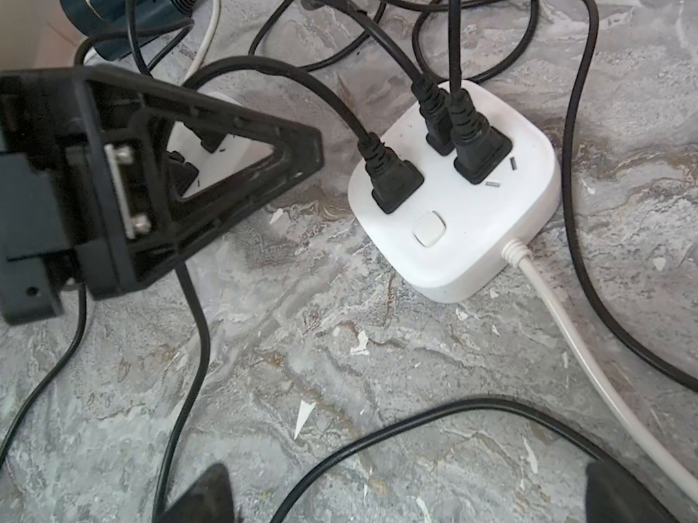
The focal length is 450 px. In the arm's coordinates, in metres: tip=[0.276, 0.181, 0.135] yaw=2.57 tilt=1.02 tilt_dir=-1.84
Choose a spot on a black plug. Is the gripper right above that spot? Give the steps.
Black plug: at (395, 177)
Spot straight below the gripper: (540, 490)
Offset right in the picture: about -0.047 m
Offset up in the picture: about 0.132 m
Picture right, in the arm's axes = (cos(yaw), sin(yaw)) = (cos(2.57), sin(2.57)) = (-0.841, 0.541)
Picture up, in the arm's axes = (-sin(yaw), cos(yaw)) = (-0.541, -0.841)
Move = offset right * picture right + offset up * picture up = -0.047 * (-0.841, 0.541) + 0.132 * (-0.541, -0.841) = (-0.032, -0.136) m
Target = tip + move = (0.276, 0.181) + (-0.032, -0.136) = (0.244, 0.045) m
Distance to move = sqrt((-0.032)^2 + (-0.136)^2) = 0.140 m
Lined up (within 0.02 m)? 0.140 >= 0.02, so no
